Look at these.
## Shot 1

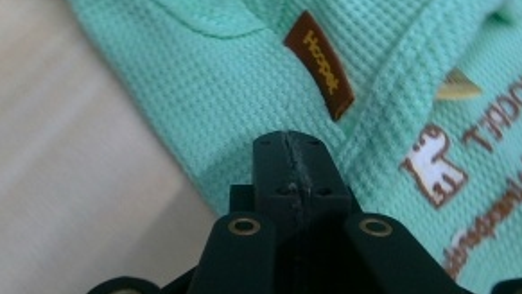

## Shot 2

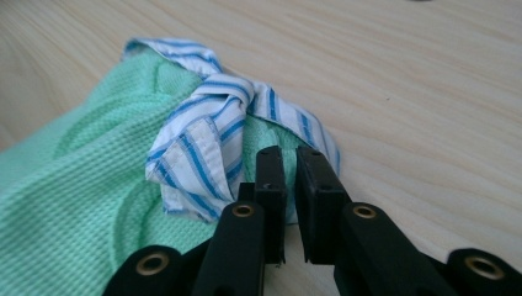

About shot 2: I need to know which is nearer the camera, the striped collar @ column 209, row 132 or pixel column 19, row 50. the striped collar @ column 209, row 132
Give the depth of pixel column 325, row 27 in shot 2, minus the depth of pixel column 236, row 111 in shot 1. 9.3 centimeters
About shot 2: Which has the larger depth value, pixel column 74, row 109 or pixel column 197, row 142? pixel column 74, row 109
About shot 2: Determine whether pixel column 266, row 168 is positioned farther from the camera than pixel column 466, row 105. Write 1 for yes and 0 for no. 0
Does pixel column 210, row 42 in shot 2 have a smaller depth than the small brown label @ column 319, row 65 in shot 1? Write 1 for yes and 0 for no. 0
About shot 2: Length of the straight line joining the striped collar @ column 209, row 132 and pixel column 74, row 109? about 11.5 centimeters
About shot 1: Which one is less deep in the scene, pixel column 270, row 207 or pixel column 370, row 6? pixel column 270, row 207
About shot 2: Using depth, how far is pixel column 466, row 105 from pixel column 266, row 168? about 13.4 centimeters
